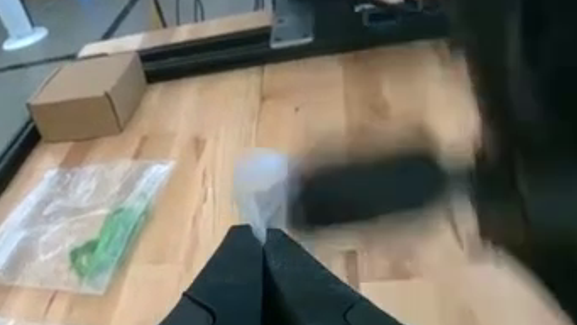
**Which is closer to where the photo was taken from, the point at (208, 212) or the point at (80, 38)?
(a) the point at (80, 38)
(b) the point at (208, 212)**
(b)

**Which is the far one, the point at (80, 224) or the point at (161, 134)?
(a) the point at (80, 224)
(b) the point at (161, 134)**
(b)

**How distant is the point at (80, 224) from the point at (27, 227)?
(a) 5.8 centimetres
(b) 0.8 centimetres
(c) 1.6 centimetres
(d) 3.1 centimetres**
(a)

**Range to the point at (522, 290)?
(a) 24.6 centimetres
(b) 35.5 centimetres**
(b)

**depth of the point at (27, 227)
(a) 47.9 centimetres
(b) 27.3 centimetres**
(a)

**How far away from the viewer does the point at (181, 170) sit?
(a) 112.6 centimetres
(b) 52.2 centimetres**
(b)

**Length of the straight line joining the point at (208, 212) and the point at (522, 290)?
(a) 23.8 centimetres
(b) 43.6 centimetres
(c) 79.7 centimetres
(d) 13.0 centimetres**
(a)

